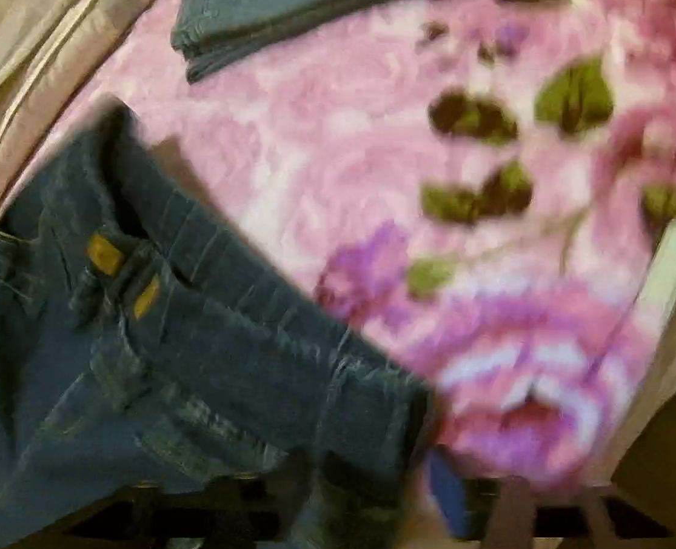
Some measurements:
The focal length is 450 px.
Question: What depth does the camera see pixel (x=629, y=173) at?
Answer: 7.4 inches.

Question: What depth does the camera see pixel (x=17, y=183) at?
Answer: 21.1 inches.

Question: What depth does the camera see pixel (x=533, y=159) at?
Answer: 8.4 inches.

Question: What depth does the camera see pixel (x=277, y=15) at?
Answer: 13.4 inches.

Question: What depth does the camera see pixel (x=305, y=166) at?
Answer: 10.9 inches.

Question: What depth does the camera see pixel (x=60, y=35) at?
Answer: 20.5 inches.

Question: Is pixel (x=518, y=128) less than 20 inches from the camera? Write 1 for yes and 0 for no.
Answer: 1

